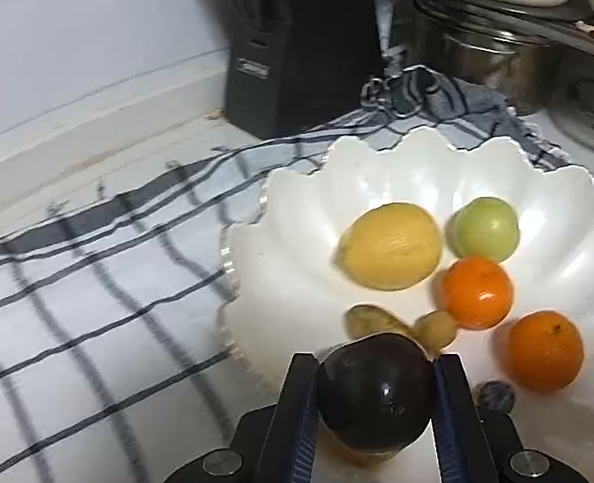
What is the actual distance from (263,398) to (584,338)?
0.207 metres

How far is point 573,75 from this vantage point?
1.836ft

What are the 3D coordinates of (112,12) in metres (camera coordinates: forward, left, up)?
(0.411, 0.177, 0.207)

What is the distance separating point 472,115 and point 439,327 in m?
0.307

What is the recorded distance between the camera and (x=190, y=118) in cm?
51.8

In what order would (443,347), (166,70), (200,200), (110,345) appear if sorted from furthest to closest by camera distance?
(166,70)
(200,200)
(110,345)
(443,347)

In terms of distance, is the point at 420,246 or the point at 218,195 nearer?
the point at 420,246

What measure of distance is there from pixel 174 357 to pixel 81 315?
0.257ft

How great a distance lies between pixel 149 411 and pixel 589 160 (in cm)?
49.1

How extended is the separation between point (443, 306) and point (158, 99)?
0.341 metres

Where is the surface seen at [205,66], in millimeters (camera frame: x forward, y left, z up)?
(508, 100, 183)

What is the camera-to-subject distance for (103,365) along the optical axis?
29.3cm

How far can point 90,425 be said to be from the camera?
261 millimetres

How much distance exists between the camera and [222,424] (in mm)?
264

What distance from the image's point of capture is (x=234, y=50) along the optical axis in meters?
0.469

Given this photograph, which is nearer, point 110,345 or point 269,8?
point 110,345

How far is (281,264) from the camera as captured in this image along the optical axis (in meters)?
0.306

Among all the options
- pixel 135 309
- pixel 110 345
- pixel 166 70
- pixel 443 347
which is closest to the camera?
pixel 443 347

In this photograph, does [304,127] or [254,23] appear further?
[304,127]

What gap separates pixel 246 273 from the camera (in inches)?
10.76

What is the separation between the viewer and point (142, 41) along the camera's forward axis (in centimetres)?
45.0

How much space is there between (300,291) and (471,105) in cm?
31.6

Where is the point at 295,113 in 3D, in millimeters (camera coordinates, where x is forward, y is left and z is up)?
(474, 3, 122)
